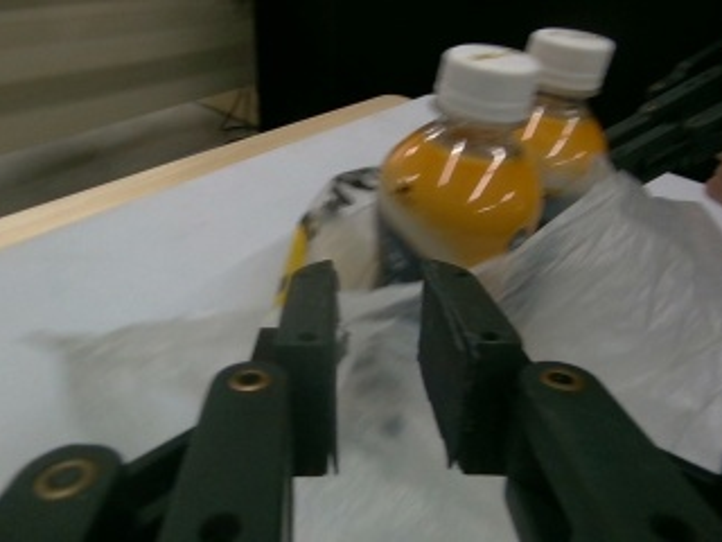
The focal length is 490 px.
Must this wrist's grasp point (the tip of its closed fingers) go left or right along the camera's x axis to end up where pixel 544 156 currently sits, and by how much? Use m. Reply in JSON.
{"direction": "right", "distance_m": 0.071}

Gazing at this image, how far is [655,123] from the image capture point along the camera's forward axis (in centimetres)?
27.6

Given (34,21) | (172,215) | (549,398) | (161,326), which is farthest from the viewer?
(34,21)

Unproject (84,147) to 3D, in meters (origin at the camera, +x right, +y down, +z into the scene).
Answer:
(-0.966, -0.430, 1.647)

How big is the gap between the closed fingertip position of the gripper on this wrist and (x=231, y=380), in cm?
5.1

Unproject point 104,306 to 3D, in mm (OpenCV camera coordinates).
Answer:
(-151, 21, 280)

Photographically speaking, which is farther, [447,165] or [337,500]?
[337,500]

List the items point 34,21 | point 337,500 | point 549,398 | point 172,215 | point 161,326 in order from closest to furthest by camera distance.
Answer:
point 549,398
point 337,500
point 161,326
point 172,215
point 34,21

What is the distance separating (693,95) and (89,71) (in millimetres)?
1523

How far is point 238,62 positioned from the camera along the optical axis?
5.649 feet

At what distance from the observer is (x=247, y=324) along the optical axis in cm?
28.6

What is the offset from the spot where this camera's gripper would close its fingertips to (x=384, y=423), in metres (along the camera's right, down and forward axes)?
(0.008, 0.065, 0.120)

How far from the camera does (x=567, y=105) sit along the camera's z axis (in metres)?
0.208

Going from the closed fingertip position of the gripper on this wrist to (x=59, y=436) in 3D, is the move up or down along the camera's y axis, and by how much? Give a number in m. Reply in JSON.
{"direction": "down", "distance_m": 0.068}

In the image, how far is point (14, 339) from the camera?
0.825 ft

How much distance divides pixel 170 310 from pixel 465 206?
194 millimetres

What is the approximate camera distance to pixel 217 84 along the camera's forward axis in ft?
5.589

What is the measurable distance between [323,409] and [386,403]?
16.9cm

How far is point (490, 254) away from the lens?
17.8cm

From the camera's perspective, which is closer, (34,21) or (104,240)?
(104,240)

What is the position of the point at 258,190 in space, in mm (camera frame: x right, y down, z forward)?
(-86, -67, 404)

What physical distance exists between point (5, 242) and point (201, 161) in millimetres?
188

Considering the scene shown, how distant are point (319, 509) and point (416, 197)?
0.137 meters

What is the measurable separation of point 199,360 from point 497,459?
212mm

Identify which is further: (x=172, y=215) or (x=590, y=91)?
(x=172, y=215)

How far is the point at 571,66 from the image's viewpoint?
19.7cm

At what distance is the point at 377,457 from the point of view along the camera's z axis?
0.225 m
